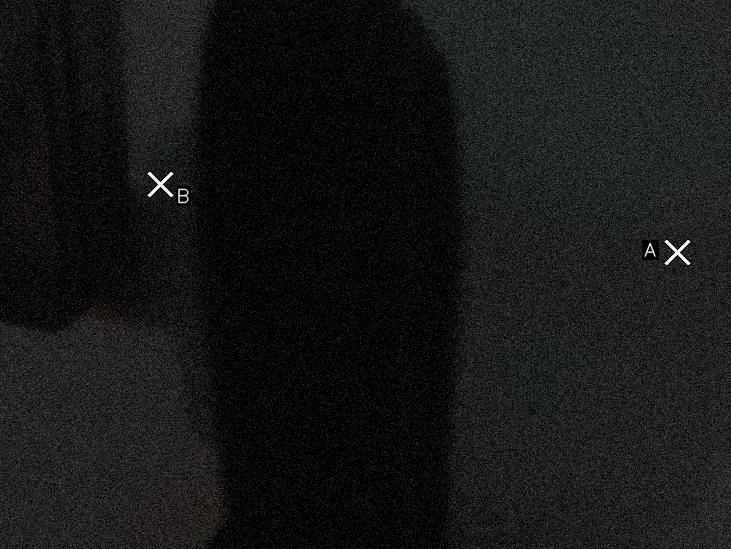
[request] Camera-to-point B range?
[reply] 0.124 m
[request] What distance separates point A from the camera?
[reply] 0.110 m
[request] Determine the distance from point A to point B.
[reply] 0.084 m
